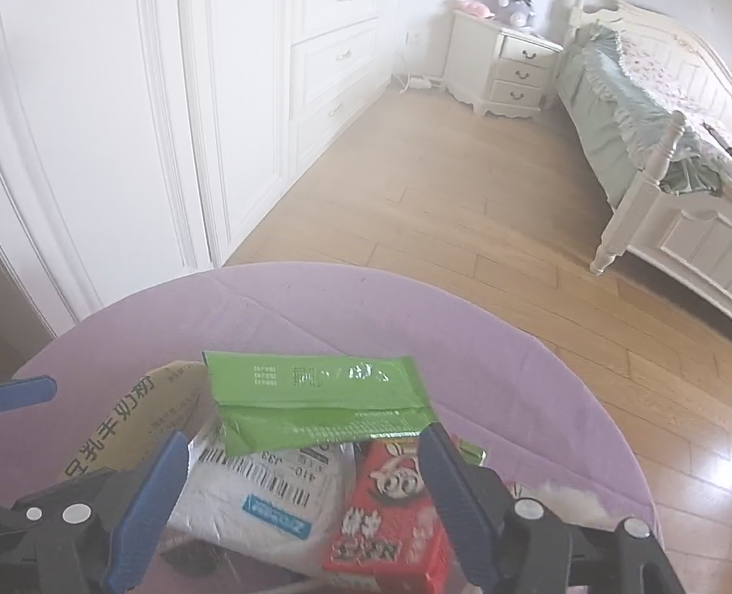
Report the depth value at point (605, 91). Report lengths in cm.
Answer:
about 156.9 cm
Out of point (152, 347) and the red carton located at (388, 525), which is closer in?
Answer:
the red carton located at (388, 525)
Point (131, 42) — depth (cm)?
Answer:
about 46.0 cm
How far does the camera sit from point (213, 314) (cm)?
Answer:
about 27.9 cm
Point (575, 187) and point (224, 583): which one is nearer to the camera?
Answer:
point (224, 583)
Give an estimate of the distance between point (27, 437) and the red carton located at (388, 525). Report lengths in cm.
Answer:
about 24.6 cm
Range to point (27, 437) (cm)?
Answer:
about 19.0 cm
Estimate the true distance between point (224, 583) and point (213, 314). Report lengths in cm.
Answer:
about 18.7 cm
